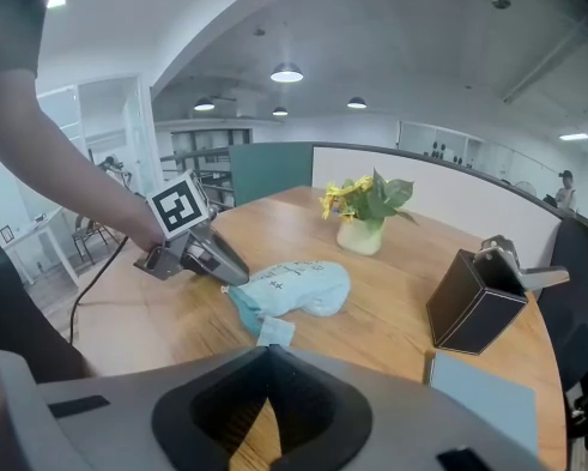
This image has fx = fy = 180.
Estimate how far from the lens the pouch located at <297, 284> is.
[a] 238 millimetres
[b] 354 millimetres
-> a
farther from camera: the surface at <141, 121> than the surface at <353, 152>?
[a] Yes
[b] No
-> a
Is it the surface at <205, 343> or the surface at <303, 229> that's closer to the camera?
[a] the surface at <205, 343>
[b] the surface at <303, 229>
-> a
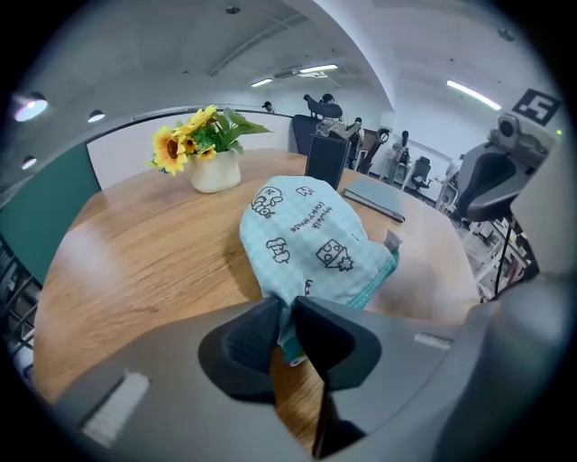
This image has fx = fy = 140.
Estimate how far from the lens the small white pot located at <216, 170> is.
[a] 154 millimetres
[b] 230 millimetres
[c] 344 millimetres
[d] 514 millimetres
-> b
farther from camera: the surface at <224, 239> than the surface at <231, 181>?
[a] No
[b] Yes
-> a
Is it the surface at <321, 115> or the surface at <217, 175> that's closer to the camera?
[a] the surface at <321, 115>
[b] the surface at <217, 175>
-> b
